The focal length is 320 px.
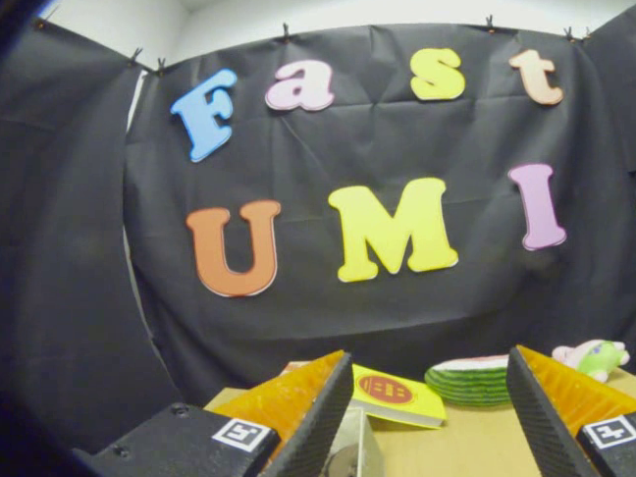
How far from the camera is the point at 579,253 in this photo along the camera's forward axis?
72.2 centimetres

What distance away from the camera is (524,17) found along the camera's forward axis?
30.15 inches

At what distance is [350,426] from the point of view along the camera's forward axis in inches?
16.86

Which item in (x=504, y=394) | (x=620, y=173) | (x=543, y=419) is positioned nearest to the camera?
(x=543, y=419)

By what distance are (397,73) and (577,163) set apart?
0.71 m

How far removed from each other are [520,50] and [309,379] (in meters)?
1.31

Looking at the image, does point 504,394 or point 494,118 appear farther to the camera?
point 494,118

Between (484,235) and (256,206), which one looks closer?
(484,235)

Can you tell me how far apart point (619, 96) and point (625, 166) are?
0.31 metres

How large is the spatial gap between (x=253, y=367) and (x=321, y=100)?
1011 mm

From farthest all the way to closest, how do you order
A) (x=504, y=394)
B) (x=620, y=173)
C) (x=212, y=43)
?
(x=212, y=43) → (x=620, y=173) → (x=504, y=394)

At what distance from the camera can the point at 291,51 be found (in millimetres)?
1022

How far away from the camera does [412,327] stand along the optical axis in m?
0.83

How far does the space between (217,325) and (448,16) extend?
1.53 meters

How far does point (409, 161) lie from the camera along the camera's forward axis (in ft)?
2.92

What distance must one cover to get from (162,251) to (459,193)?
104.4 cm

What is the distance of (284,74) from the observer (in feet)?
3.32

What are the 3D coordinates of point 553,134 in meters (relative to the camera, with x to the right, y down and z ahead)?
(0.719, -0.391, 0.749)

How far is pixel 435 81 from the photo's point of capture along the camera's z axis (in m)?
0.88

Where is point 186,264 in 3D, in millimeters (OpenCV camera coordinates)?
(-475, 104, 1045)

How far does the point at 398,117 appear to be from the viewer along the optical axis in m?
0.91

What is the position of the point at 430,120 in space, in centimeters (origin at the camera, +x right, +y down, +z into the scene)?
(32.8, -42.7, 87.8)

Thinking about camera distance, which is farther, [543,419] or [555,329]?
[555,329]
